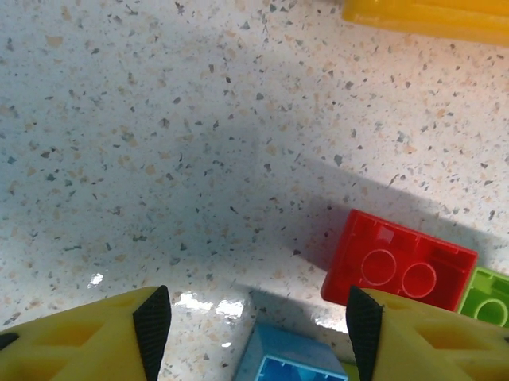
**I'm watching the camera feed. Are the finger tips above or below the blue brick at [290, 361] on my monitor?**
Above

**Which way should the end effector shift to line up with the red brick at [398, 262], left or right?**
Right

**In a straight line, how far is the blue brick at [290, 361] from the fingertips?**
Roughly 0.03 m

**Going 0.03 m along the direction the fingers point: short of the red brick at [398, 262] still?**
No

